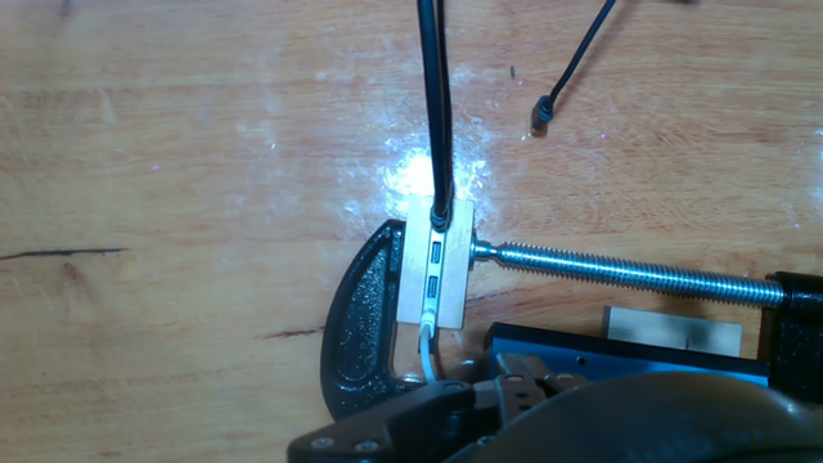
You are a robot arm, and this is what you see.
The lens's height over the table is 36 cm.
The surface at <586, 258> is 2 cm above the table.
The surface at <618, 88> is 0 cm above the table.
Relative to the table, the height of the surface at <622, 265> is 2 cm.
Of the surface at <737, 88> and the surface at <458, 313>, the surface at <737, 88> is lower.
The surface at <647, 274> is 2 cm above the table.
